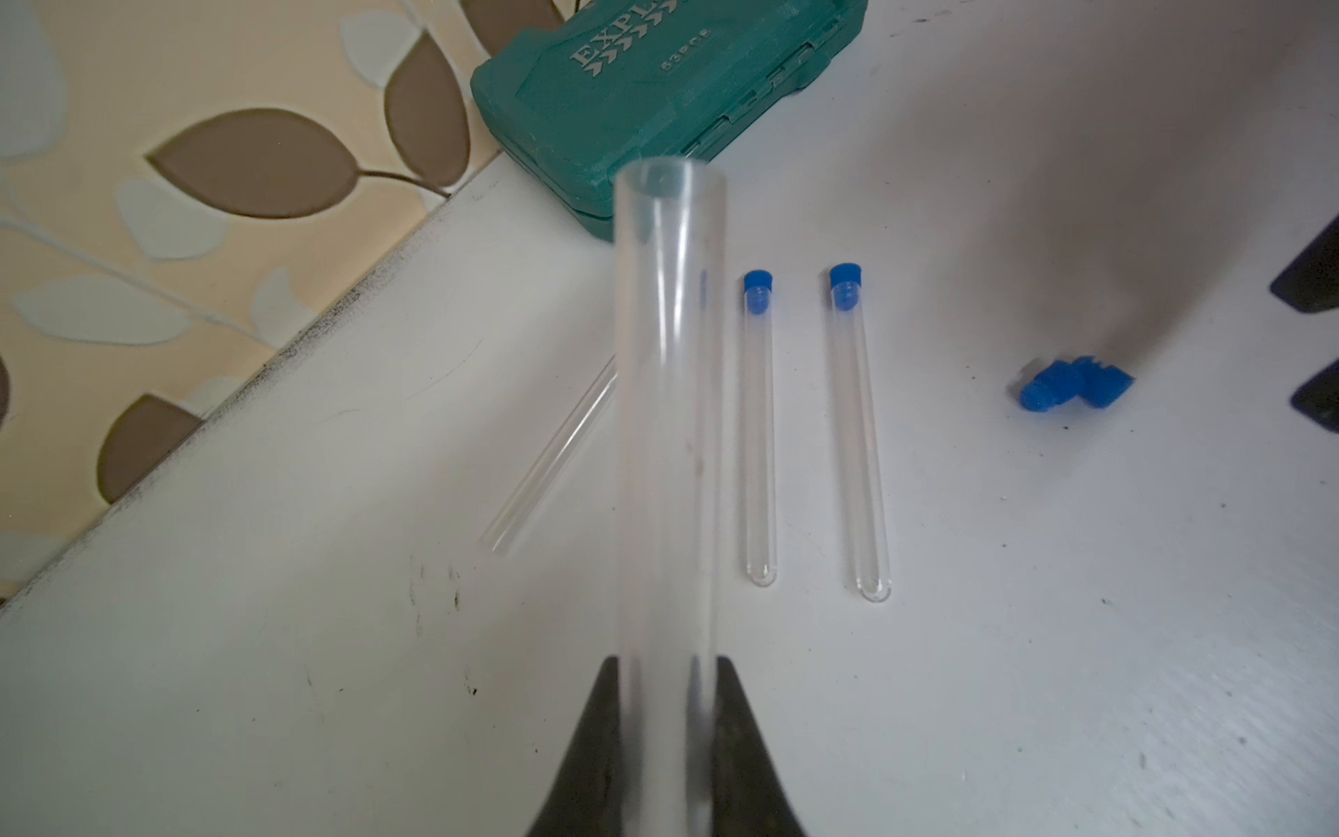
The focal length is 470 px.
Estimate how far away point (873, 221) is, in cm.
27.4
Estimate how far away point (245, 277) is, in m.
0.365
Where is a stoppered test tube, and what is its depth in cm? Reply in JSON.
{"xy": [853, 408], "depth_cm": 23.5}
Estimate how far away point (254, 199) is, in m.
0.342
